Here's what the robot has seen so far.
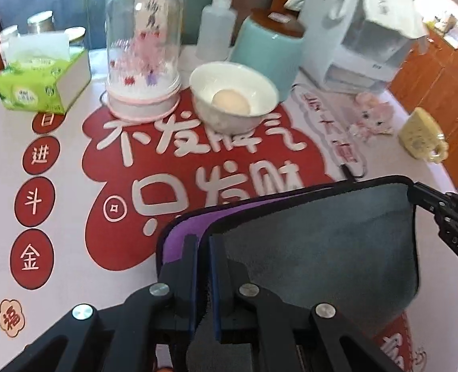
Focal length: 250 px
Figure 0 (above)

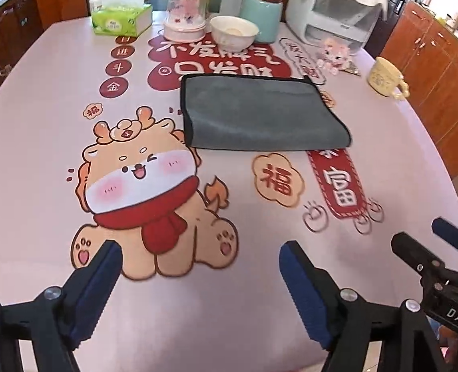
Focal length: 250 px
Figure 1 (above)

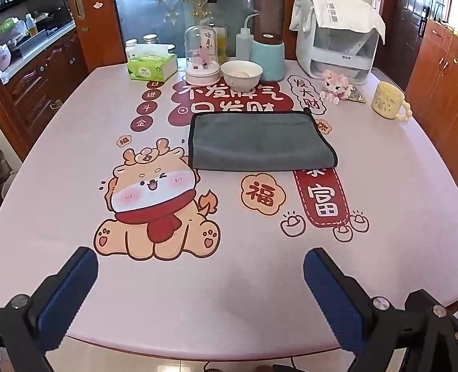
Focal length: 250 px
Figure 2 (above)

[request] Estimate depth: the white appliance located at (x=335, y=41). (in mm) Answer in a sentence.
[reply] Looking through the camera, the white appliance located at (x=335, y=41) is about 625 mm away.
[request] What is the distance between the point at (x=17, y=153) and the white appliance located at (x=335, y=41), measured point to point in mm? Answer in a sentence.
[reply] The estimated distance from the white appliance located at (x=335, y=41) to the point at (x=17, y=153) is 1697 mm.
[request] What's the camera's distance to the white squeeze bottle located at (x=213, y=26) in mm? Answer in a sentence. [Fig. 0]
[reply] Along the camera's viewing axis, the white squeeze bottle located at (x=213, y=26) is 361 mm out.
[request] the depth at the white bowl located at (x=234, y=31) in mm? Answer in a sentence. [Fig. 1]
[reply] Relative to the camera, the white bowl located at (x=234, y=31) sits at a depth of 499 mm.
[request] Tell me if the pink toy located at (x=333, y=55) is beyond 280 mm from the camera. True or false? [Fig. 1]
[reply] True.
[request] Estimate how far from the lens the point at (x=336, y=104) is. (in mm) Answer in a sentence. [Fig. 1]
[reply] The point at (x=336, y=104) is at a depth of 497 mm.
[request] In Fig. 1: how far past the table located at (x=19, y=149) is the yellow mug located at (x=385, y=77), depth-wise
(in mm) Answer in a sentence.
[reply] The extra depth of the yellow mug located at (x=385, y=77) over the table located at (x=19, y=149) is 241 mm.
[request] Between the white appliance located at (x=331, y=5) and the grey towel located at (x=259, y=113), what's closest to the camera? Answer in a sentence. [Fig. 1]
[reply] When the white appliance located at (x=331, y=5) and the grey towel located at (x=259, y=113) are compared by distance to the camera, the closer is the grey towel.
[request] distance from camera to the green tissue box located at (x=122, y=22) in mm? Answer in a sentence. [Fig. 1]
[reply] From where the picture was taken, the green tissue box located at (x=122, y=22) is about 451 mm away.
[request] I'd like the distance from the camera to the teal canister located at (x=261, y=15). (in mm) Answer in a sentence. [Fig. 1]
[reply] The camera is separated from the teal canister located at (x=261, y=15) by 494 mm.
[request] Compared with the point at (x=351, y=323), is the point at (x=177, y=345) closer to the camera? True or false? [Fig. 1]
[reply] False.
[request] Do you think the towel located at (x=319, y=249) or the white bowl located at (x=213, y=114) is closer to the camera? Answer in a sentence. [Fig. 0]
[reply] Of the white bowl located at (x=213, y=114) and the towel located at (x=319, y=249), the one nearer the lens is the towel.
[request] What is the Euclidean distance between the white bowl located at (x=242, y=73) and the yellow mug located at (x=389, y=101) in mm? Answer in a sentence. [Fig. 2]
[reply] The actual distance between the white bowl located at (x=242, y=73) and the yellow mug located at (x=389, y=101) is close to 446 mm.
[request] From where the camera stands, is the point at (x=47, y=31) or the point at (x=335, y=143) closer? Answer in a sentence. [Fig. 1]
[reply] Between the point at (x=47, y=31) and the point at (x=335, y=143), the one more in the foreground is the point at (x=335, y=143).
